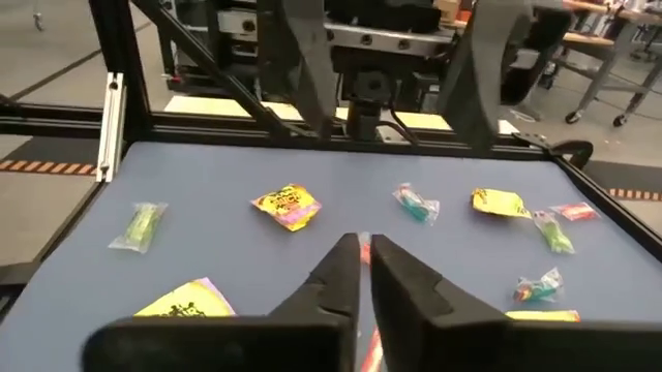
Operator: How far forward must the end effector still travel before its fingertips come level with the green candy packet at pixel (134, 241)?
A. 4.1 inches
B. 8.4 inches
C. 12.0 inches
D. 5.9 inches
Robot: B.
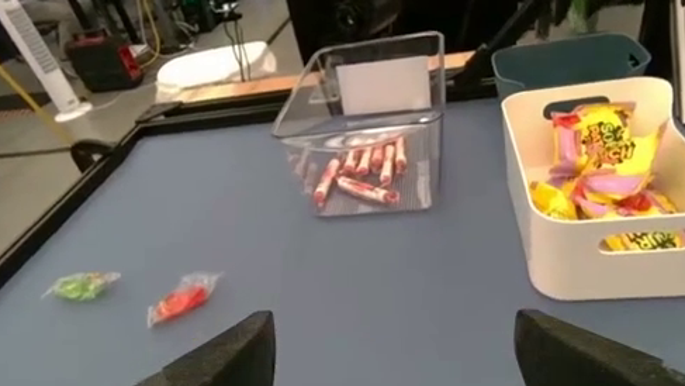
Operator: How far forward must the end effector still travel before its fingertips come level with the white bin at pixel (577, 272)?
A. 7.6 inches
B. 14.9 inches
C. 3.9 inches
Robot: A.
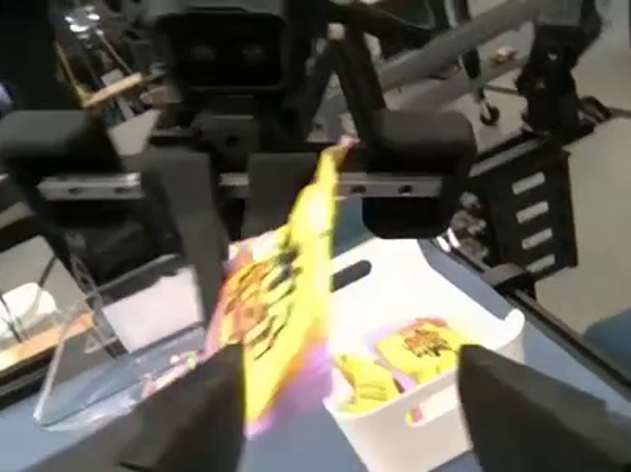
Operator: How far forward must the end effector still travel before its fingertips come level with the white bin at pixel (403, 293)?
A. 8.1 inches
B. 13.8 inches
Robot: B.
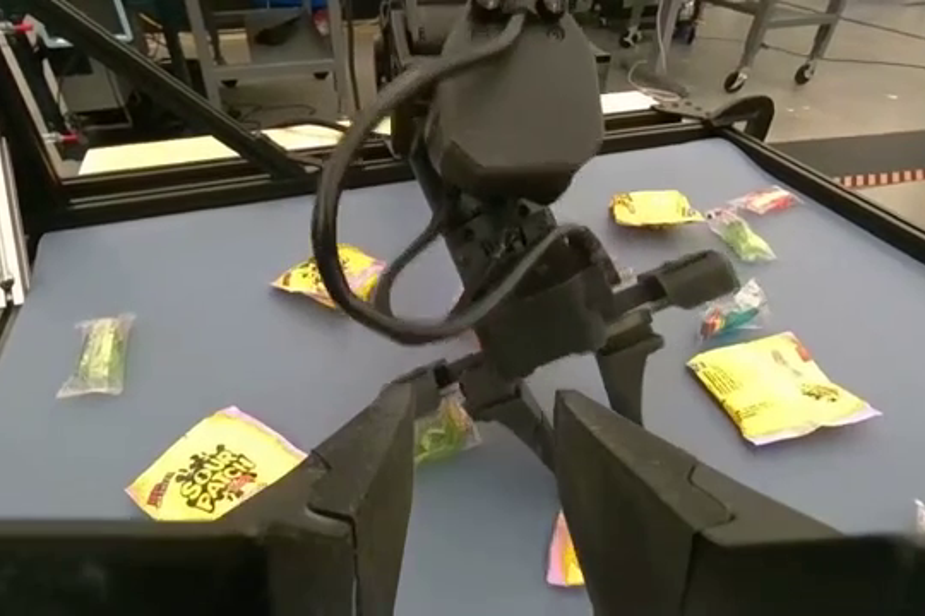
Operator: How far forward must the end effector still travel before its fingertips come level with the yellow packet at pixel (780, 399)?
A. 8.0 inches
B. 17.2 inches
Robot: A.
